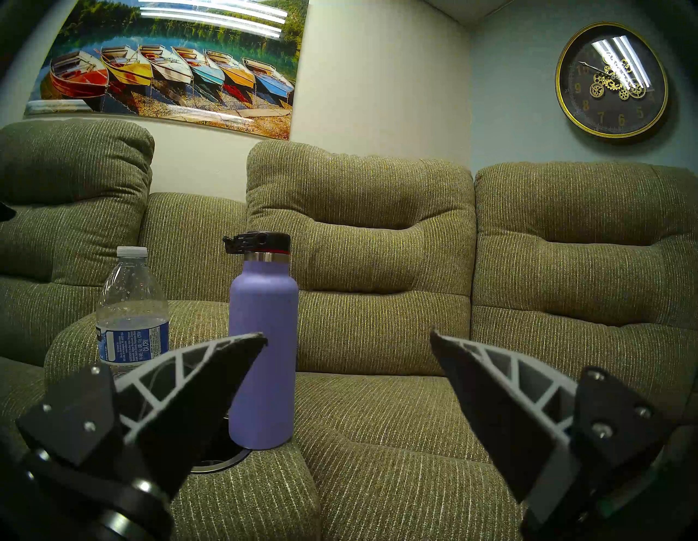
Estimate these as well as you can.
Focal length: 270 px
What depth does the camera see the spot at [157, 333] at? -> The estimated depth of the spot at [157, 333] from the camera is 8.7 inches.
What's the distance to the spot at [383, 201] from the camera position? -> Along the camera's viewing axis, the spot at [383, 201] is 30.9 inches out.
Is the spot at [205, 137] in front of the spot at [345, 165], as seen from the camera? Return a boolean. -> False
